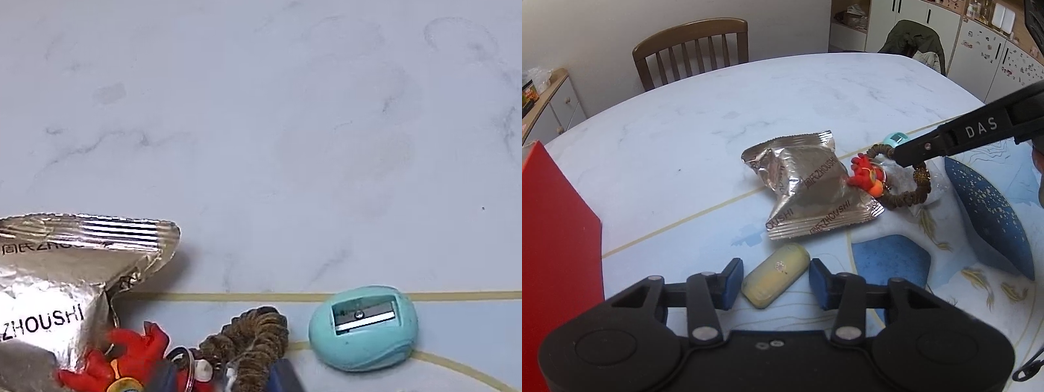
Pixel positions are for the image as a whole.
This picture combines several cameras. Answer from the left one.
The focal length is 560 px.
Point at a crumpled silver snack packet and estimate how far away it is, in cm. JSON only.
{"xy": [34, 319], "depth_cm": 18.8}
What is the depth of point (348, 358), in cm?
18.2
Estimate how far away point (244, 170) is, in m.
0.255
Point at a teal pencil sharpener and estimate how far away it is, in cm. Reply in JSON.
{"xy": [366, 330], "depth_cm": 18.1}
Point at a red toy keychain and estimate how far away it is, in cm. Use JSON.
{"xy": [116, 356], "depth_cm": 18.1}
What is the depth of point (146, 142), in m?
0.277
